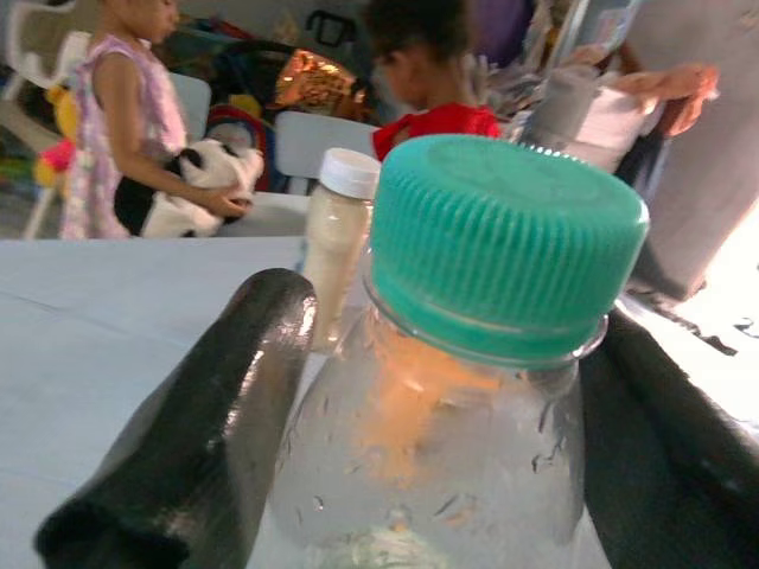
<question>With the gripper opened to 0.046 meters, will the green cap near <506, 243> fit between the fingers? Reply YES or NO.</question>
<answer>YES</answer>
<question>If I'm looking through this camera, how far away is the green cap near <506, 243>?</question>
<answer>55 millimeters, roughly.</answer>
